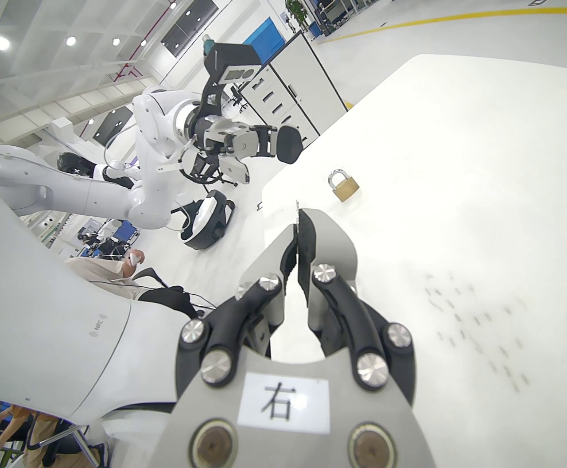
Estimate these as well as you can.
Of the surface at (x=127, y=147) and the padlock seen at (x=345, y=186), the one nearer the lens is the padlock seen at (x=345, y=186).
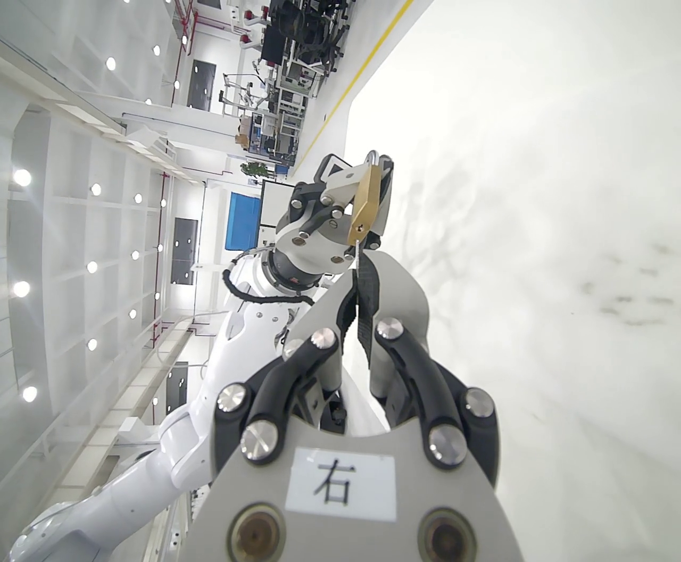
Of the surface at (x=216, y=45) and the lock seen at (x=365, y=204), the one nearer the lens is the lock seen at (x=365, y=204).
